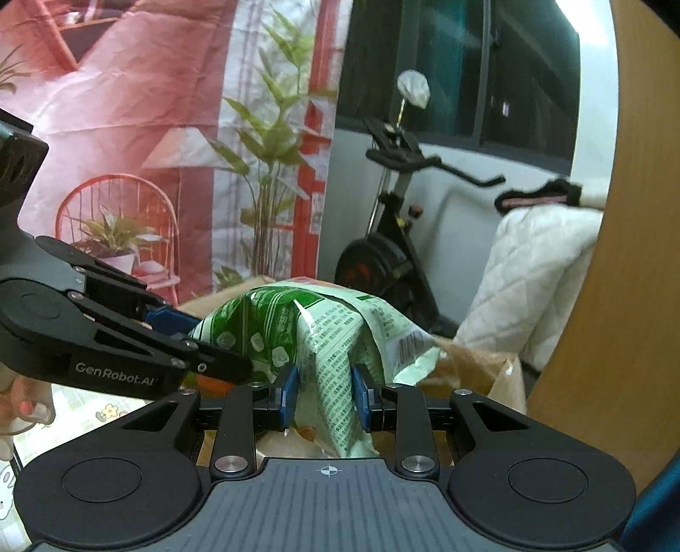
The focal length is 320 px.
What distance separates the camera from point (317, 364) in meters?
0.12

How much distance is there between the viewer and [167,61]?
620 millimetres

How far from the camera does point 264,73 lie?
785 millimetres

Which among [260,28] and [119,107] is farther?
[260,28]

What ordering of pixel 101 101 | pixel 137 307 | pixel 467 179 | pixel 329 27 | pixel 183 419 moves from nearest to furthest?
pixel 183 419 → pixel 137 307 → pixel 101 101 → pixel 329 27 → pixel 467 179

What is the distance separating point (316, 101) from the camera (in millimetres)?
906

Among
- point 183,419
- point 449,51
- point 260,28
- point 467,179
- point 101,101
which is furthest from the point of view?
point 449,51

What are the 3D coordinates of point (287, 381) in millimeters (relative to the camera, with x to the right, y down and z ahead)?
(-16, 30, 107)

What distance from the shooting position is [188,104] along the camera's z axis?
28.43 inches

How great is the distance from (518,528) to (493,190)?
128.3 cm

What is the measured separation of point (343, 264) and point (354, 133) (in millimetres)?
654

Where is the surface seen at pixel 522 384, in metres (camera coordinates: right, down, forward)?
(0.169, 0.080, 0.238)

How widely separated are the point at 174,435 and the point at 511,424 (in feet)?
0.28

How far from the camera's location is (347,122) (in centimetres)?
142.4

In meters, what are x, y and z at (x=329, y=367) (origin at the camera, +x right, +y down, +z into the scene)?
(-0.001, 0.029, 0.123)

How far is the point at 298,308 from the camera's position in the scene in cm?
13.3

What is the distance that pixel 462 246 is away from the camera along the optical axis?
1264 mm

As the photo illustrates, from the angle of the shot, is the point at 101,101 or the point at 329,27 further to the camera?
the point at 329,27

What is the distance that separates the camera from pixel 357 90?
1394 millimetres

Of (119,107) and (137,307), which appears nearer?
(137,307)

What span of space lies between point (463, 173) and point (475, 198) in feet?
0.38

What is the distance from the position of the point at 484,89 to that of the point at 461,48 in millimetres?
338

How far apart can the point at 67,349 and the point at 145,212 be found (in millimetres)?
895
